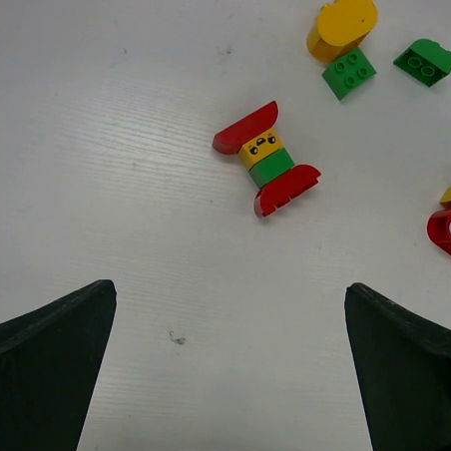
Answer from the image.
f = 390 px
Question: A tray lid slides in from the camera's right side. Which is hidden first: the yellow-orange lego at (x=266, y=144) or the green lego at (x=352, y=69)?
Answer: the green lego

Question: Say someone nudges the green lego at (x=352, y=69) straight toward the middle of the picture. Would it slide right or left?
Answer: left

